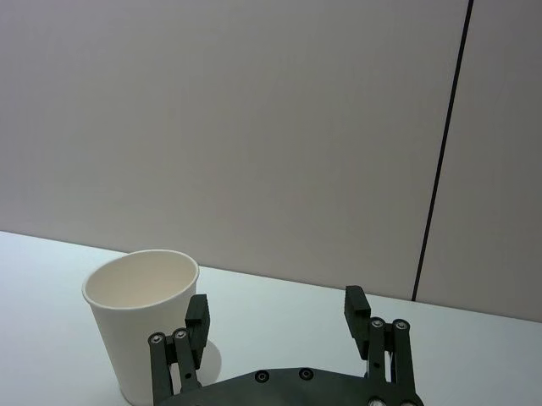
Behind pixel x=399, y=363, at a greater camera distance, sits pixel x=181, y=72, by 27.6 cm.
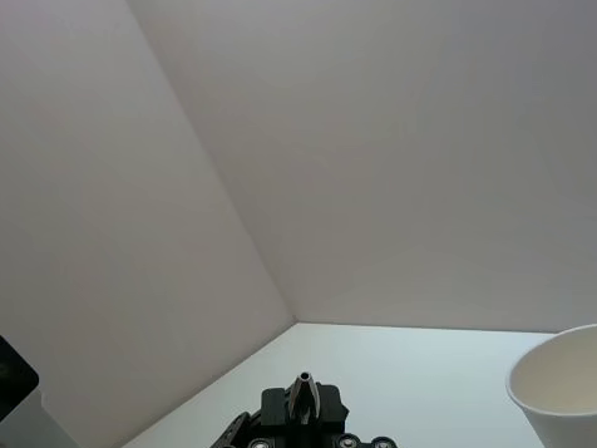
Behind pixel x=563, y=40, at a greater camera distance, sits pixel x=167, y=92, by 50.5 cm.
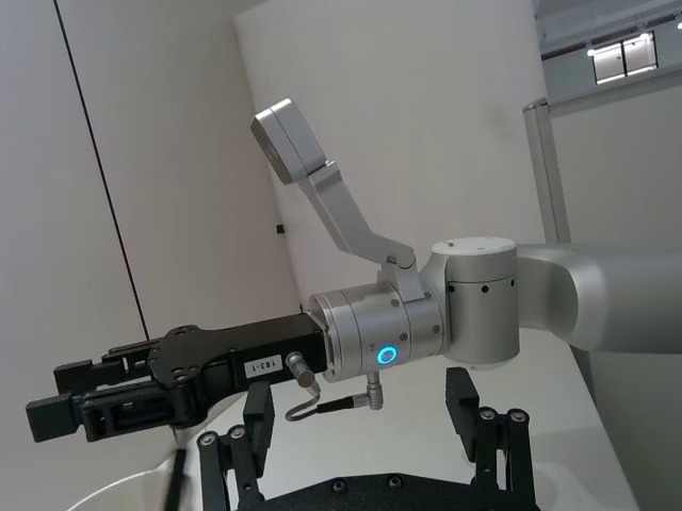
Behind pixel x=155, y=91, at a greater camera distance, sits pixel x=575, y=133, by 11.4 cm.
